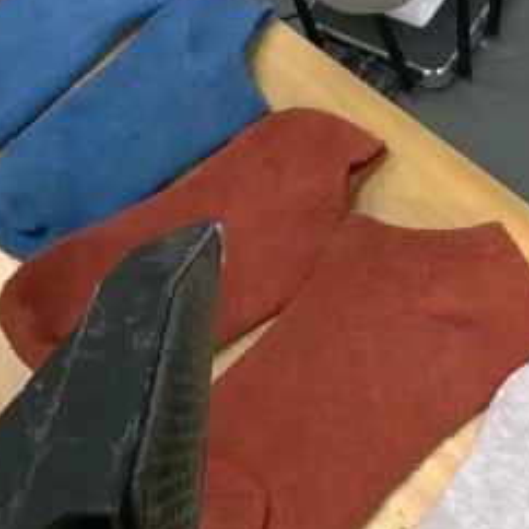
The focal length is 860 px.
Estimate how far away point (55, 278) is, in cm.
37.7
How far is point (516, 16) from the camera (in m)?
1.22
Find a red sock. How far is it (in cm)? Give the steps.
Pixel: (409, 322)
Edges: (267, 333), (407, 474)
Span in the image = √((407 - 267)² + (474 - 333)²) = 199 px
Physical span ≈ 7.9 cm
Distance from the camera = focal length × physical span / span in the image = 860 × 7.9 / 199 = 34.1 cm
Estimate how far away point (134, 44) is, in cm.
45.1
